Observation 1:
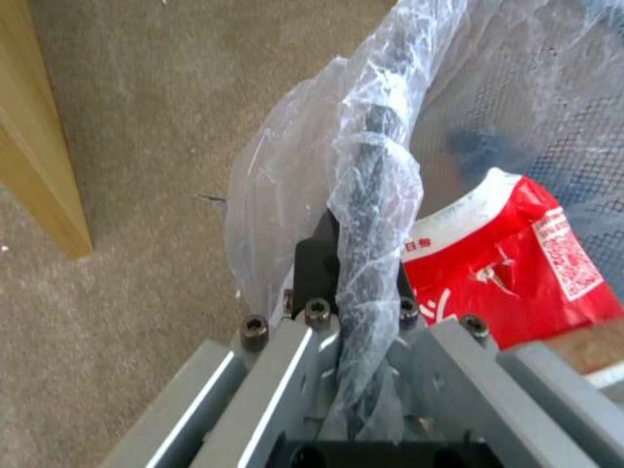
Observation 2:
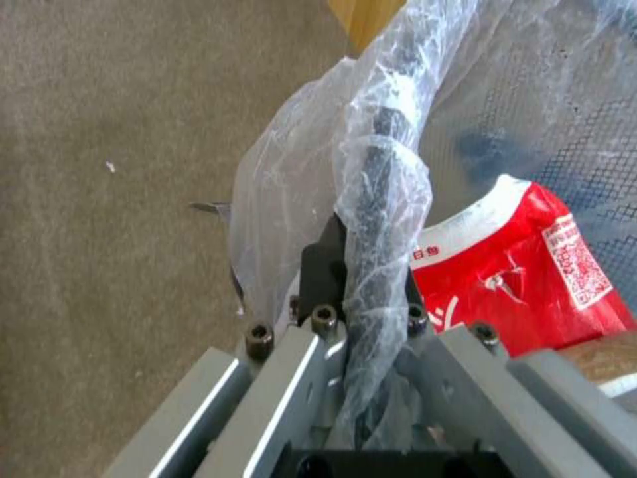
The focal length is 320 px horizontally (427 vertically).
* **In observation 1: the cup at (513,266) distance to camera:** 172 mm
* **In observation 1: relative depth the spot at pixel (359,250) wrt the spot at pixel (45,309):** -243 mm
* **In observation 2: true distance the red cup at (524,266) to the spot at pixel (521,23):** 91 mm
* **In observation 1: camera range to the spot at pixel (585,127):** 170 mm
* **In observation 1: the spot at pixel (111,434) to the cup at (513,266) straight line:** 379 mm
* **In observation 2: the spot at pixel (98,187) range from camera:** 422 mm
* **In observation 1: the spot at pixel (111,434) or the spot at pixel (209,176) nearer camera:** the spot at pixel (111,434)
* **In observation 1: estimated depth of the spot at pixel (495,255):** 175 mm
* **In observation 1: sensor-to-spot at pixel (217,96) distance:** 478 mm
